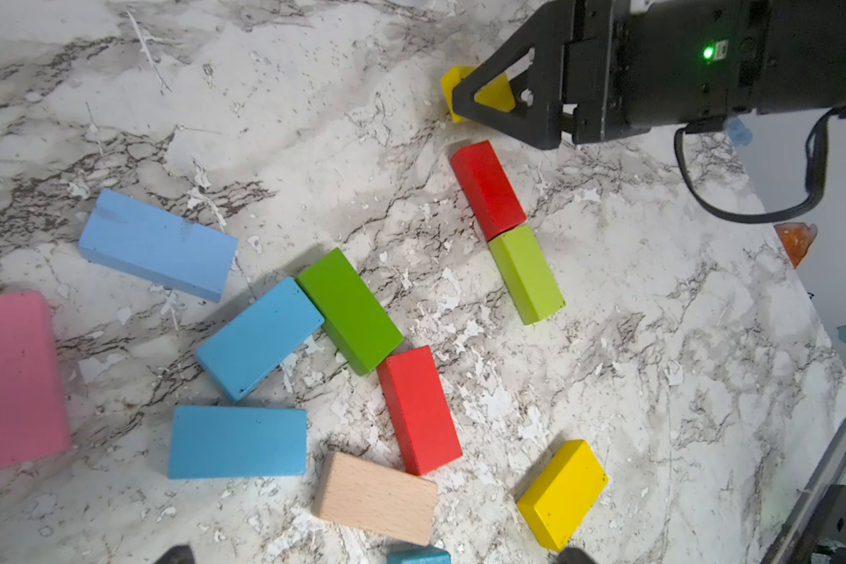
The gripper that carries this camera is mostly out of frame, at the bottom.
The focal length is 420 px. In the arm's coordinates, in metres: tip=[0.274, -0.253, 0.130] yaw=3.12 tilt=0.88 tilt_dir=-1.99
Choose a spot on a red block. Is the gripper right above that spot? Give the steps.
Red block: at (409, 378)
Going straight down, the gripper lands at: (265, 516)
Error right in the picture ≈ 0.069 m
Error up in the picture ≈ 0.062 m
Picture right, in the arm's axes = (cos(yaw), sin(yaw)) = (cos(3.12), sin(3.12)) = (-1.000, 0.022)
Picture up, in the arm's axes = (-sin(yaw), cos(yaw)) = (-0.022, -1.000)
Move = error right × picture right + error up × picture up = 0.069 × (-1.000, 0.022) + 0.062 × (-0.022, -1.000) = (-0.070, -0.060) m
Target = tip + move = (0.274, -0.253) + (-0.070, -0.060) = (0.204, -0.313) m
Distance to move = √((-0.070)² + (-0.060)²) = 0.092 m
Lined up (within 0.02 m)? 0.092 ≥ 0.02, so no
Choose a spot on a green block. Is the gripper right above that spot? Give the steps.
Green block: at (359, 326)
Going straight down, the gripper lands at: (265, 516)
Error right in the picture ≈ 0.039 m
Error up in the picture ≈ 0.086 m
Picture right, in the arm's axes = (cos(yaw), sin(yaw)) = (cos(3.12), sin(3.12)) = (-1.000, 0.022)
Picture up, in the arm's axes = (-sin(yaw), cos(yaw)) = (-0.022, -1.000)
Move = error right × picture right + error up × picture up = 0.039 × (-1.000, 0.022) + 0.086 × (-0.022, -1.000) = (-0.041, -0.085) m
Target = tip + move = (0.274, -0.253) + (-0.041, -0.085) = (0.233, -0.338) m
Distance to move = √((-0.041)² + (-0.085)²) = 0.094 m
Lined up (within 0.02 m)? 0.094 ≥ 0.02, so no
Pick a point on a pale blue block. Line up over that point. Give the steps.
Pale blue block: at (138, 240)
Going straight down, the gripper lands at: (265, 516)
Error right in the picture ≈ -0.068 m
Error up in the picture ≈ 0.110 m
Picture right, in the arm's axes = (cos(yaw), sin(yaw)) = (cos(3.12), sin(3.12)) = (-1.000, 0.022)
Picture up, in the arm's axes = (-sin(yaw), cos(yaw)) = (-0.022, -1.000)
Move = error right × picture right + error up × picture up = -0.068 × (-1.000, 0.022) + 0.110 × (-0.022, -1.000) = (0.066, -0.111) m
Target = tip + move = (0.274, -0.253) + (0.066, -0.111) = (0.340, -0.364) m
Distance to move = √(0.066² + (-0.111)²) = 0.129 m
Lined up before the move (within 0.02 m)? 0.129 ≥ 0.02, so no
